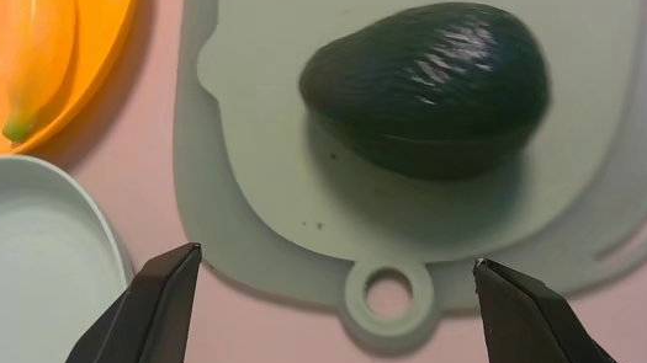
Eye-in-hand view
Where along the depth axis is the dark green avocado, counting from the camera?
[1] 15.3cm
[2] 145.5cm
[3] 32.4cm
[4] 68.7cm
1
Can you estimate how wide the dark green avocado actually is?
[1] 7.3cm
[2] 3.7cm
1
